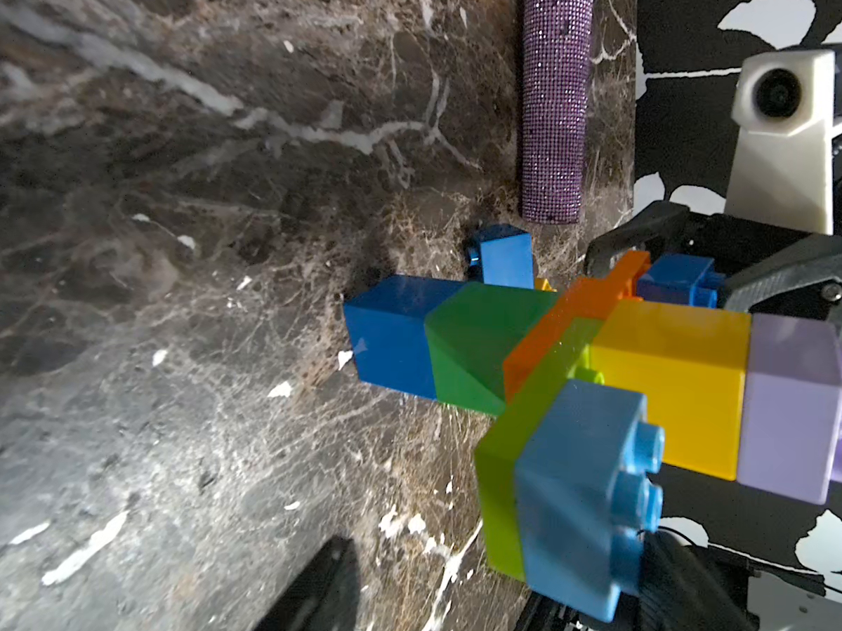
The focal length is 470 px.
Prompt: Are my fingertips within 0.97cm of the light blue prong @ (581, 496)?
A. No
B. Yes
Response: A

